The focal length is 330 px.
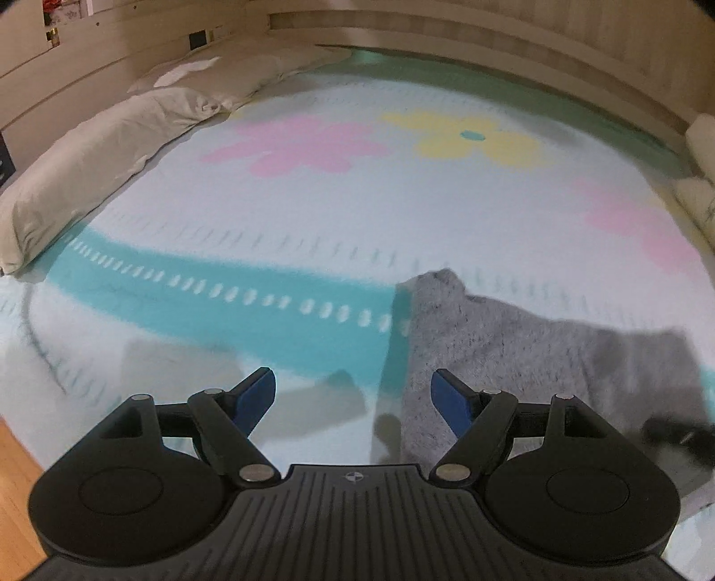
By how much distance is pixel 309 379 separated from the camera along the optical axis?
0.795 ft

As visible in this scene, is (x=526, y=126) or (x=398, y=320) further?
(x=526, y=126)

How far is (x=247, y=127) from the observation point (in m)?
0.537

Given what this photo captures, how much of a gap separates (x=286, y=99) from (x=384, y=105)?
0.221 metres

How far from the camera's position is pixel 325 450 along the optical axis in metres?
0.208

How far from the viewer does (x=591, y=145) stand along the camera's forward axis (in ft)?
2.009

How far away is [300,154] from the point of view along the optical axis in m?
0.464

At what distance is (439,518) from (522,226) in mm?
406

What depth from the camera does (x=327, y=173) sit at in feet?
1.407

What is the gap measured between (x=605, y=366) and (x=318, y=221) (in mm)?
332

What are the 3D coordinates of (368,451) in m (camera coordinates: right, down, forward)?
(0.007, 0.104, 0.209)

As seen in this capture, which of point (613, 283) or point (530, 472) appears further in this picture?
point (613, 283)

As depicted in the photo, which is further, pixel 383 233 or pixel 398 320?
pixel 383 233

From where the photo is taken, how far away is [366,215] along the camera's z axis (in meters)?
0.373

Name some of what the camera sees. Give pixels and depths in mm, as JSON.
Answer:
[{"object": "bed", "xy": [312, 233], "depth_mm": 348}]

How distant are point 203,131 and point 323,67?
52.2cm

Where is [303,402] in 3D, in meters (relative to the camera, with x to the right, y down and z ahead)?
(-0.039, 0.075, 0.230)

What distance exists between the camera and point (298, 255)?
32.7 centimetres
